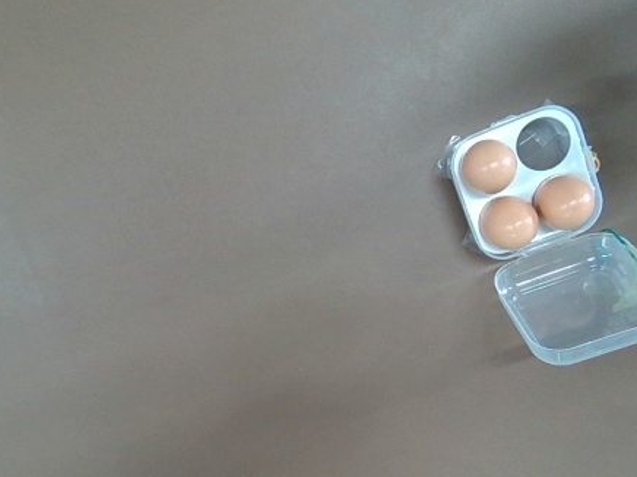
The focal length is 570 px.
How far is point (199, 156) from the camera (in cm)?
49.4
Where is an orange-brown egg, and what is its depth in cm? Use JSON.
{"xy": [564, 199], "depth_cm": 42.2}
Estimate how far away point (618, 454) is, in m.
0.507
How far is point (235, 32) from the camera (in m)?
0.472
